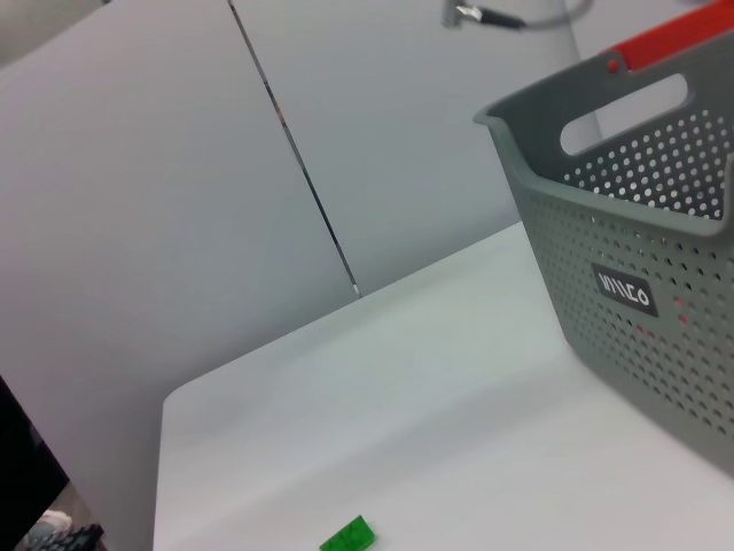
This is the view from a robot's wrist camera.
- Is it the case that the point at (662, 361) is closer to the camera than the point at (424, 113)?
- yes
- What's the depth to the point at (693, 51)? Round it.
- 21 inches
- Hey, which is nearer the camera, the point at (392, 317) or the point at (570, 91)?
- the point at (570, 91)
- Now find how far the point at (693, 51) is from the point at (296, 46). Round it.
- 15 inches
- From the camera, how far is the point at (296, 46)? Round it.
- 29 inches
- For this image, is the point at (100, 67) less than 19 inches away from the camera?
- no
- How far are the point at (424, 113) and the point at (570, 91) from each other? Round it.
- 11 inches
